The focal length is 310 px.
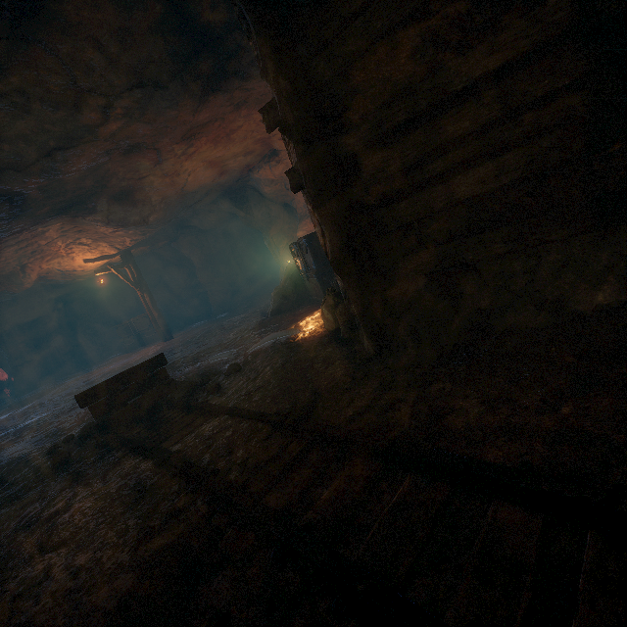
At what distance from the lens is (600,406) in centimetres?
177

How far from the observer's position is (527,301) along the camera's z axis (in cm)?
298

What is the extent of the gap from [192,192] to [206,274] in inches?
283

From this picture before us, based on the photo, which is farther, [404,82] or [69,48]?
[69,48]

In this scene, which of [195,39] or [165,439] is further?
[195,39]

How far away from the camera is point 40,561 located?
2135 millimetres

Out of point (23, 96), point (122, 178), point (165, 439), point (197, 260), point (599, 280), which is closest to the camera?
point (599, 280)

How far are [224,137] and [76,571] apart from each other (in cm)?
890

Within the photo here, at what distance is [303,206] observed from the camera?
13.3 m

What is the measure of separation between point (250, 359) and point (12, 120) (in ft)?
17.0

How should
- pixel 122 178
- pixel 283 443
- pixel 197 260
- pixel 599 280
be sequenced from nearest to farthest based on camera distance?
pixel 283 443 → pixel 599 280 → pixel 122 178 → pixel 197 260

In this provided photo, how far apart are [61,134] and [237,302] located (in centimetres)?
1331

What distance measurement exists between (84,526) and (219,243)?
18.1m

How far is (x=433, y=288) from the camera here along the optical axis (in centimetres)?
312

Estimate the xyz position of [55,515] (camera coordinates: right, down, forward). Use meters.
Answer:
(-2.26, 1.77, 2.75)

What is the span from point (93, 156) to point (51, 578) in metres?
7.22

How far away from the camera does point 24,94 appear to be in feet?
14.6

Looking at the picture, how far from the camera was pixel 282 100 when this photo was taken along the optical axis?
2896 mm

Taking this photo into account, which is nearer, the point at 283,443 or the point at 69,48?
the point at 283,443

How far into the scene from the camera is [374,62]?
9.30 ft

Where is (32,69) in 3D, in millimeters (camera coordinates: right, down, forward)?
(-3714, -3234, 4148)

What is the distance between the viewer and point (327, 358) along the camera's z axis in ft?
13.4

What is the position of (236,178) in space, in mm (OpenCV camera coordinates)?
(-3064, -5368, 12492)
